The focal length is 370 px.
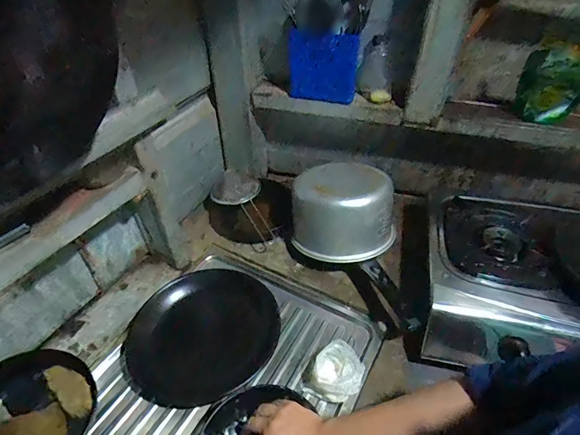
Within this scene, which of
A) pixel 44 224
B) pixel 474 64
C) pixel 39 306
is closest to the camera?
pixel 44 224

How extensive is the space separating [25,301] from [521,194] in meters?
1.021

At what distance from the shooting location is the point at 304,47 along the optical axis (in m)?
0.720

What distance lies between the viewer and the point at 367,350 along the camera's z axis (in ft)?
2.192

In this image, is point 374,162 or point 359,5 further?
point 374,162

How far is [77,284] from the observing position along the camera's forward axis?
2.252 feet

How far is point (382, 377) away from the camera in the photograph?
0.642 metres

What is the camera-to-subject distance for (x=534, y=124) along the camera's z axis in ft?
2.242

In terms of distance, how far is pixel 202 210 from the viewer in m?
0.876

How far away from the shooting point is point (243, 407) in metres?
0.573

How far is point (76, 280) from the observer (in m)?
0.681

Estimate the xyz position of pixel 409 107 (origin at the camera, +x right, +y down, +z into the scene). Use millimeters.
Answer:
(236, -216, 720)

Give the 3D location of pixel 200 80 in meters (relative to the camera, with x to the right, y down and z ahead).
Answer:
(-0.179, -0.276, 0.771)

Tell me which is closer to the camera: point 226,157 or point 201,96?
point 201,96

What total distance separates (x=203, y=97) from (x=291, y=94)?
0.184 metres

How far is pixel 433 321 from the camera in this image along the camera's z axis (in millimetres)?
607

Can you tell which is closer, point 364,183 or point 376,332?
point 376,332

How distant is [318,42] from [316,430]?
0.646 meters

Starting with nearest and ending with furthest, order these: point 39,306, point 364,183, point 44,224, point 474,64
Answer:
point 44,224 → point 39,306 → point 474,64 → point 364,183

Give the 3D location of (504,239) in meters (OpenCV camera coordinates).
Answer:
(0.423, 0.043, 0.708)

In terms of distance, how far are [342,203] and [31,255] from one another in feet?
1.568

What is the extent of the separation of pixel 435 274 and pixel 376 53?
0.422m

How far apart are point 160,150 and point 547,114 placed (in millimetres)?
749
